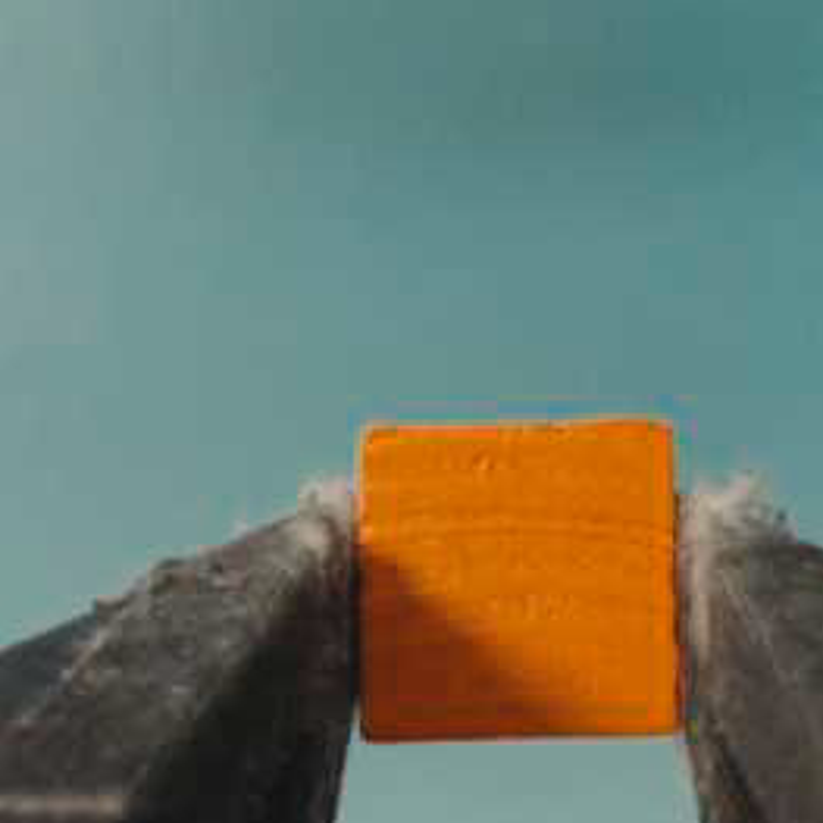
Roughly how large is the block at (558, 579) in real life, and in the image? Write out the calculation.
Real size ≈ 2.1 cm
Edges: (361, 583), (674, 577)
Apparent size = √((674 − 361)² + (583 − 577)²) = 313 px
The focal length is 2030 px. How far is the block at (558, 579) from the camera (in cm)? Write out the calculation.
Distance = focal length × real size ÷ apparent size = 2030 × 2.1 ÷ 313 = 13.6 cm
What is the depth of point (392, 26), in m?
0.33
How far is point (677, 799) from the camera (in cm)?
31.9
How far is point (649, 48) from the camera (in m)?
0.33
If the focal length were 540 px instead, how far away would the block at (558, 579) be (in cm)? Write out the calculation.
Distance = focal length × real size ÷ apparent size = 540 × 2.1 ÷ 313 = 3.6 cm
